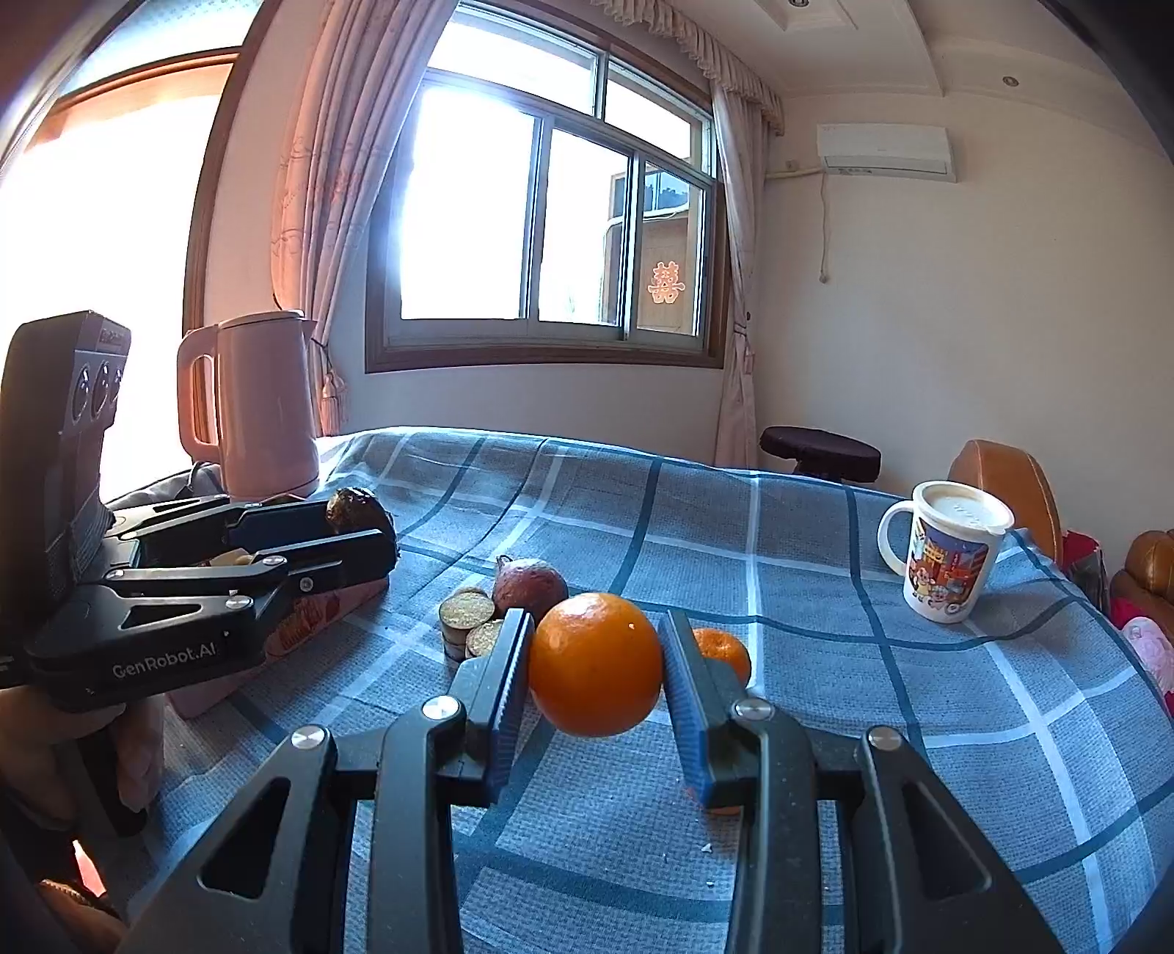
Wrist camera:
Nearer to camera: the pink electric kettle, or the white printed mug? the white printed mug
